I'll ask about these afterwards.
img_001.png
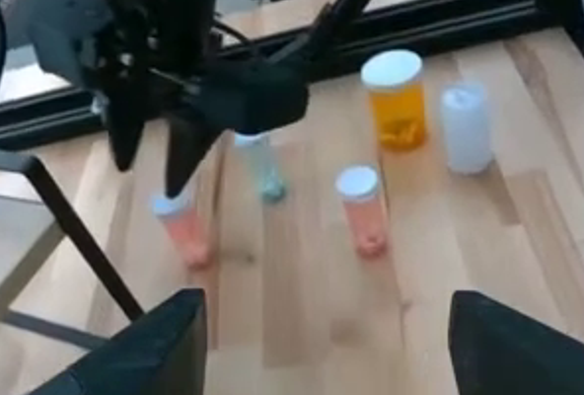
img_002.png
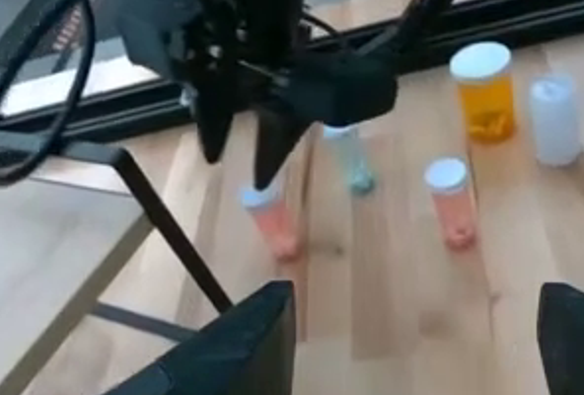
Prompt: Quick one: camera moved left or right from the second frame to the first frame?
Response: right

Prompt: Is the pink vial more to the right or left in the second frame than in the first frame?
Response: right

